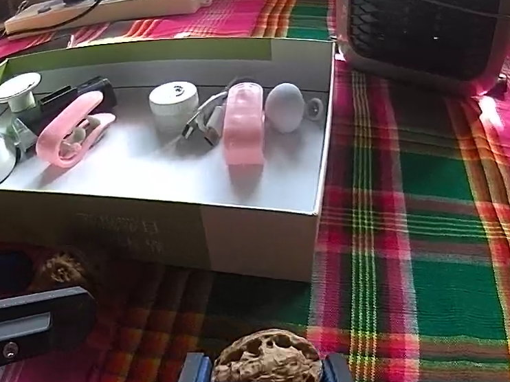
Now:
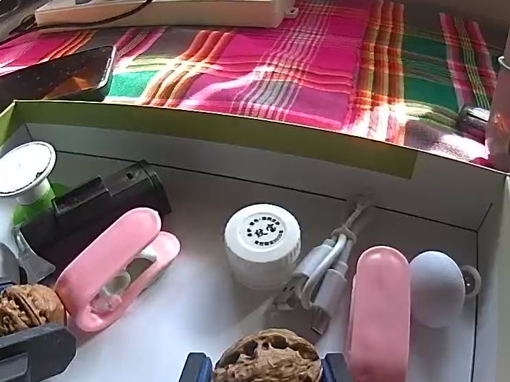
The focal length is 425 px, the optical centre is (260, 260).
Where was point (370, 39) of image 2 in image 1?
[266, 11]
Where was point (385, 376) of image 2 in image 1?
[247, 136]
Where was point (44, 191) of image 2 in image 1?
[30, 101]
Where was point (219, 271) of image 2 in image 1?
[148, 128]
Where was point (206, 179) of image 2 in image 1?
[140, 89]
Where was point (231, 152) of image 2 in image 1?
[155, 66]
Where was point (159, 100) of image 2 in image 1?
hidden
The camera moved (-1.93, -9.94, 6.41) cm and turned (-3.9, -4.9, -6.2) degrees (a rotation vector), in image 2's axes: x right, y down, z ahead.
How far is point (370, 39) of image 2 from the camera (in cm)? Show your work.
Same point in image 1: (266, 11)
Lens distortion: too large to triangulate
Depth ≈ 28.9 cm
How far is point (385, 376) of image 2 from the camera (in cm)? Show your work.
Same point in image 1: (247, 136)
Lens distortion: too large to triangulate
Depth ≈ 11.4 cm
